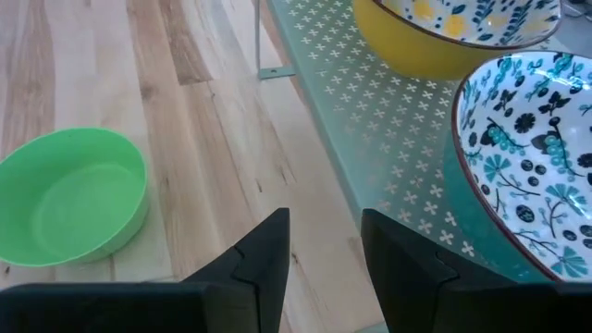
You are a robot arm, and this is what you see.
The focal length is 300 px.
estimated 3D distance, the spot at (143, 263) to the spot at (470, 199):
25.2 centimeters
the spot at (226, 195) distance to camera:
29.2 centimeters
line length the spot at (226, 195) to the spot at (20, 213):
16.6 centimeters
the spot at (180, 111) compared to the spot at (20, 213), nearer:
the spot at (20, 213)
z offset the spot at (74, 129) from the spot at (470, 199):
15.9 centimeters
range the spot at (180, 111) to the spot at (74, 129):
10.5 centimeters
